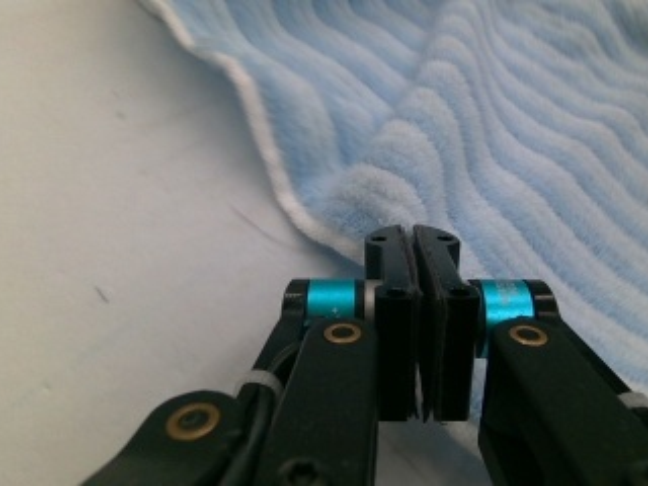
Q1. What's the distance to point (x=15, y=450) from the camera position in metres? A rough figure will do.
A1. 0.10 meters

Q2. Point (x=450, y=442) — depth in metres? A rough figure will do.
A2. 0.10 meters

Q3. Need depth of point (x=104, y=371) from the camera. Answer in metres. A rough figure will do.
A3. 0.11 meters

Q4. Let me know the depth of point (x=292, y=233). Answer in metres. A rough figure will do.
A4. 0.13 meters

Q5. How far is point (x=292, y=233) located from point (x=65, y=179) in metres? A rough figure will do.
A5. 0.07 meters

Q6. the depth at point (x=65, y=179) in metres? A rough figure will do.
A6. 0.14 meters

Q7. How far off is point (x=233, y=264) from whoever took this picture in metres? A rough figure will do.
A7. 0.13 meters

